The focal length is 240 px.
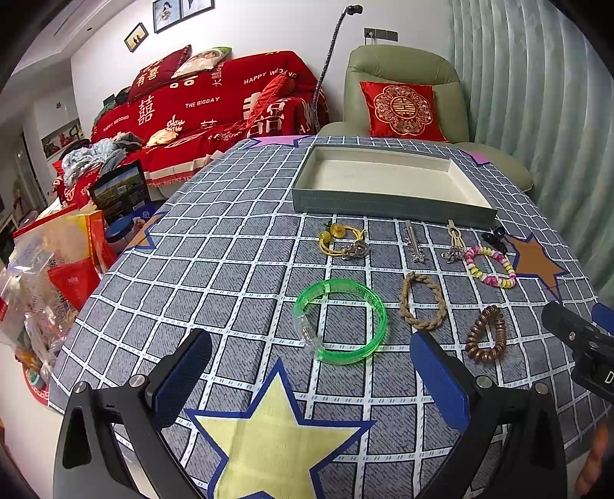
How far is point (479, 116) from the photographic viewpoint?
0.948 metres

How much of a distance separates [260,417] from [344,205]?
25.0 centimetres

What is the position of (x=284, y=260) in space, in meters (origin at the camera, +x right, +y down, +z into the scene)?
(-0.026, -0.003, 0.248)

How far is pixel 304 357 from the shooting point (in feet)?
0.559

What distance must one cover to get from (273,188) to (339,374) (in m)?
0.305

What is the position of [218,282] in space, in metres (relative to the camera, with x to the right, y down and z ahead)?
(-0.094, 0.020, 0.231)

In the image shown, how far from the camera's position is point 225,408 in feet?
0.460

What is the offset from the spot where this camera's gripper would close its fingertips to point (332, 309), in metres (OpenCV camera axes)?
(0.020, 0.005, 0.072)

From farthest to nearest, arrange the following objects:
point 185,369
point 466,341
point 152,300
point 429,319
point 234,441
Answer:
point 152,300, point 429,319, point 466,341, point 234,441, point 185,369

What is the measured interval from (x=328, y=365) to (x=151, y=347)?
161 millimetres

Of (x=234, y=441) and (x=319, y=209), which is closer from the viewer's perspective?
(x=234, y=441)

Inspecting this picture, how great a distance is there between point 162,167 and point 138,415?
4.913ft

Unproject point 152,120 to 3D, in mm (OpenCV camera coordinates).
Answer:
(-1357, -1225, 1424)

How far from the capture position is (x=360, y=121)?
1100 mm

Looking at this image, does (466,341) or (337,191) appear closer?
(466,341)

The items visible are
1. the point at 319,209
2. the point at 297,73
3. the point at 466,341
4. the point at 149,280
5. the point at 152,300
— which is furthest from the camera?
the point at 297,73

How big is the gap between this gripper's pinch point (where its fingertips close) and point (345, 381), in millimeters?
62

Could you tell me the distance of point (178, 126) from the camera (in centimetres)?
142.9

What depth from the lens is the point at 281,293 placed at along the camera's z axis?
0.217 metres

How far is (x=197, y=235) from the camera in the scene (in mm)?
293

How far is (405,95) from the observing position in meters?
0.930

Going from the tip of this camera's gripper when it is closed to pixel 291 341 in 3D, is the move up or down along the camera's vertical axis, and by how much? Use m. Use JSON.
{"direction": "down", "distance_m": 0.028}

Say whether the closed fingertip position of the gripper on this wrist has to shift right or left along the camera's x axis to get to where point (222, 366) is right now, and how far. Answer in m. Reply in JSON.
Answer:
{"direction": "left", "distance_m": 0.069}

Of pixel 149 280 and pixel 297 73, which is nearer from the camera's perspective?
pixel 149 280

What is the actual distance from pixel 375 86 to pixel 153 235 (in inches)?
49.66

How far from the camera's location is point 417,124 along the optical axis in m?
0.942

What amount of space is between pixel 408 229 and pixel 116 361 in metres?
0.352
